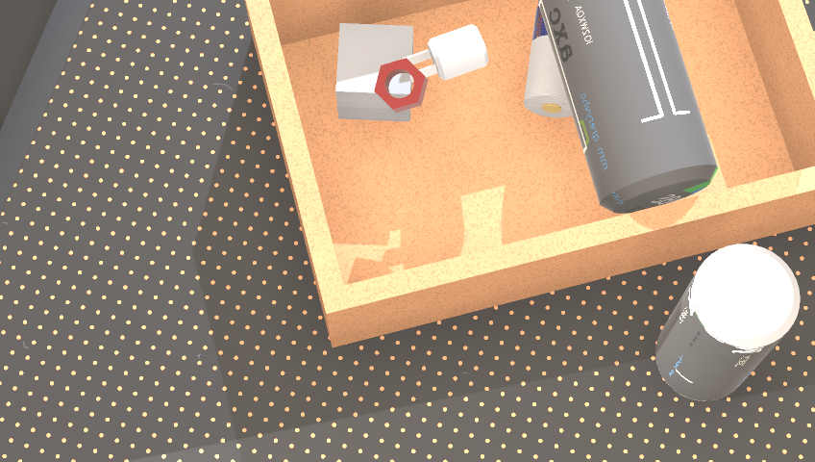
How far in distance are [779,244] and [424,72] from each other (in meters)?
0.229

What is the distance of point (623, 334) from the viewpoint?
0.944 meters

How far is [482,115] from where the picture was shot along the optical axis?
98.2cm

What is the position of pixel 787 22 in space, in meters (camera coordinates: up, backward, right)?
(0.116, -0.921, 0.211)

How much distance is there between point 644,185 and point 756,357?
0.368 ft

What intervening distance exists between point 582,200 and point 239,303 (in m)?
0.207

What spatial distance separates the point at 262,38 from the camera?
91.8cm

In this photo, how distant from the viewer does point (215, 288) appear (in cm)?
95.2

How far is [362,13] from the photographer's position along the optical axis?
0.983 m

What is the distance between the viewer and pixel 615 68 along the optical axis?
0.893 m

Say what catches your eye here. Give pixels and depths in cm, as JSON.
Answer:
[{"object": "can", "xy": [727, 321], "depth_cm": 80.8}, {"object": "block", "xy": [365, 66], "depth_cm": 94.5}]

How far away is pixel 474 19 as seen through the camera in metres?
1.001

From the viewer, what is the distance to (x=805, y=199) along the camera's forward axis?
0.907 metres

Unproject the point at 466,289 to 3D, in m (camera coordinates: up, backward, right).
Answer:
(-0.031, -0.898, 0.032)

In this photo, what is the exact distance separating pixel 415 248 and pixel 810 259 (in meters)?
0.228

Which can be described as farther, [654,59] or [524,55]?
[524,55]

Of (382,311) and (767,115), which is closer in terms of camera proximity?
(382,311)
